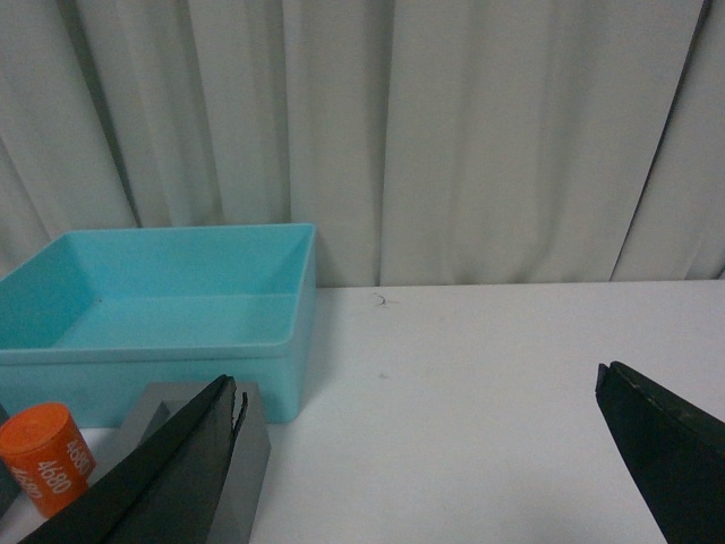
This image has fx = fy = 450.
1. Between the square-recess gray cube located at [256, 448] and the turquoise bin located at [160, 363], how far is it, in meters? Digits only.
0.106
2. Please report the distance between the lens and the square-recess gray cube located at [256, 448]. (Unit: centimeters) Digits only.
35.3
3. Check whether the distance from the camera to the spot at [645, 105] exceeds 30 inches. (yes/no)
no
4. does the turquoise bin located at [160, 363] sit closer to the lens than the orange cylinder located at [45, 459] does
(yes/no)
no
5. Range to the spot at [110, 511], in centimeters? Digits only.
6.3
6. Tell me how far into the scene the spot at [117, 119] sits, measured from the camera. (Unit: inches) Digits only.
20.4
